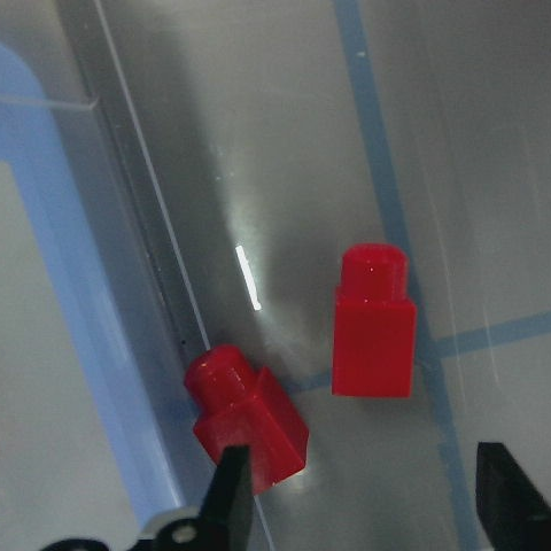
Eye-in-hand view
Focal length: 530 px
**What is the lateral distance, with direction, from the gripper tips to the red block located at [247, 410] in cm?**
left by 4.2

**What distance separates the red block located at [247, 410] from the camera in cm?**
21.3

